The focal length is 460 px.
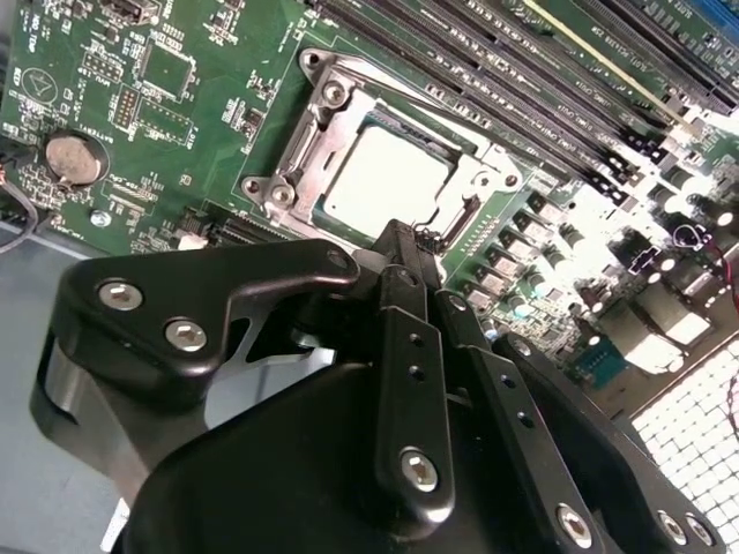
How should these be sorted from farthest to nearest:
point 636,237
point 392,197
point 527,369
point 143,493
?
point 636,237, point 392,197, point 527,369, point 143,493

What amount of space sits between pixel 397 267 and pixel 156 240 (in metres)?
0.132

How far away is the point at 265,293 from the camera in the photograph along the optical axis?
93mm

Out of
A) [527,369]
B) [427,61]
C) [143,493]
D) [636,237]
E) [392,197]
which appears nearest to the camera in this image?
[143,493]

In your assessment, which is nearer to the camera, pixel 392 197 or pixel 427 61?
pixel 427 61

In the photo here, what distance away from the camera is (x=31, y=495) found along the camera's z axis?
0.126 metres

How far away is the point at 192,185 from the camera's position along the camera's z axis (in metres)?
0.192

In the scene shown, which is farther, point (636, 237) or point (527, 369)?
point (636, 237)

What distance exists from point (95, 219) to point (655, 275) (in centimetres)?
25.3

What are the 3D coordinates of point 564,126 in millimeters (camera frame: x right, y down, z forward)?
(78, -59, 180)

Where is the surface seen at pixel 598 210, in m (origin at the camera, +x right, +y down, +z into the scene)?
(0.104, -0.029, 0.204)

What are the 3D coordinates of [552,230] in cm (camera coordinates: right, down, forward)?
(8.4, -2.0, 20.8)

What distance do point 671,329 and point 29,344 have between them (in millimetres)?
262

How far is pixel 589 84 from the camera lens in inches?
6.77

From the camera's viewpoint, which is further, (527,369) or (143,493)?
(527,369)

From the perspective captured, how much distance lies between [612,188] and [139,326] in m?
0.181

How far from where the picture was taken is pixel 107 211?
0.197 meters

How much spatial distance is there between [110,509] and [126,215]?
0.119 meters

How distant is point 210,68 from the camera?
0.550 feet

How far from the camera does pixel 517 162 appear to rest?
19.0 centimetres

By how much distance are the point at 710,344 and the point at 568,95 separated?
13.2 centimetres

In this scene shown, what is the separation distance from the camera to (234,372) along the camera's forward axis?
97 millimetres

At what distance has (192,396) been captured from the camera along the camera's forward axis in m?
0.070
